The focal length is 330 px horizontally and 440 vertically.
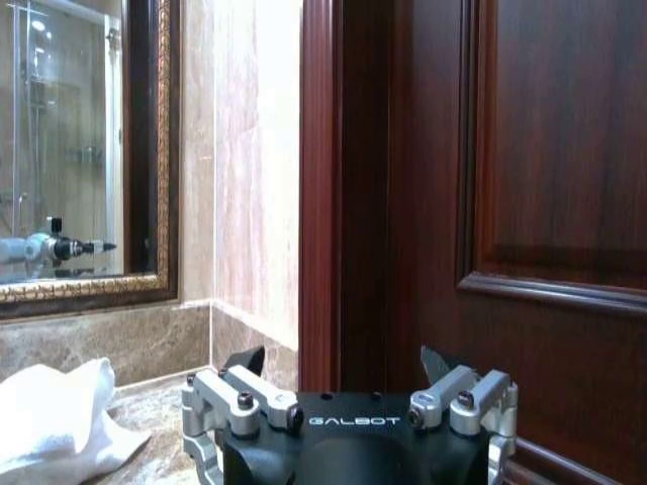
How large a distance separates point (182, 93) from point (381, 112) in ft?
1.522

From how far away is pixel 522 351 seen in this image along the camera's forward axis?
0.350 m

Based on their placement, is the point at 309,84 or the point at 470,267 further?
the point at 309,84

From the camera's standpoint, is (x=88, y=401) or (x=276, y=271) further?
(x=276, y=271)

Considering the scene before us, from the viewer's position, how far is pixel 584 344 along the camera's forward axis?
30.8 cm

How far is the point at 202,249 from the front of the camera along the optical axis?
2.484 ft

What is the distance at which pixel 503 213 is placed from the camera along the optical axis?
36.8 centimetres

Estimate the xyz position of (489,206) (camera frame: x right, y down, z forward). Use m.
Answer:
(0.194, -0.036, 0.380)

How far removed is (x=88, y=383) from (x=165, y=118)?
16.43 inches

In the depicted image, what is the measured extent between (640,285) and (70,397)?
2.034 ft

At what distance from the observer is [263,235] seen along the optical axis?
597mm

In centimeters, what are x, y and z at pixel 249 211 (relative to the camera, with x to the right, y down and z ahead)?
(-14.6, -5.2, 64.0)

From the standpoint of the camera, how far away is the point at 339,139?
445 millimetres

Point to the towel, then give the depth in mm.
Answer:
(51, 413), 389 mm

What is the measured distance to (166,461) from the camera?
456 mm

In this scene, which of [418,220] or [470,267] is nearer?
[470,267]

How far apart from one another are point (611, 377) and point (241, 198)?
0.592m

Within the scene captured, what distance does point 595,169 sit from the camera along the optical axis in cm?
30.5
